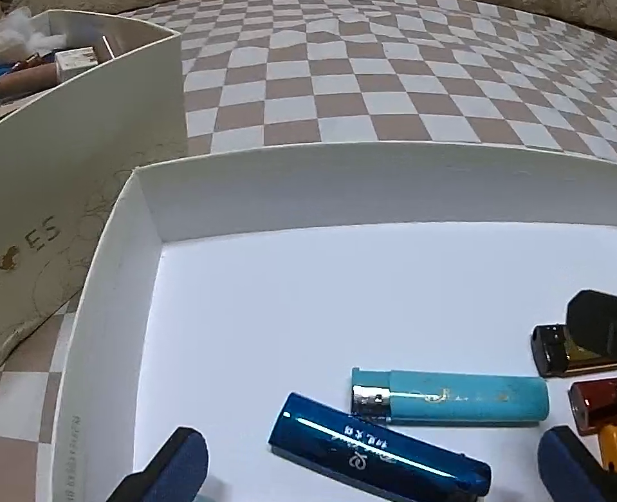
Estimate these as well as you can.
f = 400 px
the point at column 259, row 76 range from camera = 34 centimeters.
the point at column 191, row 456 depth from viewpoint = 10 centimeters.
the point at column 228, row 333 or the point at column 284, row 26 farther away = The point at column 284, row 26.
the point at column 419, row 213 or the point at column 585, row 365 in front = The point at column 585, row 365.
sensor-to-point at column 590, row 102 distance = 35 centimeters.
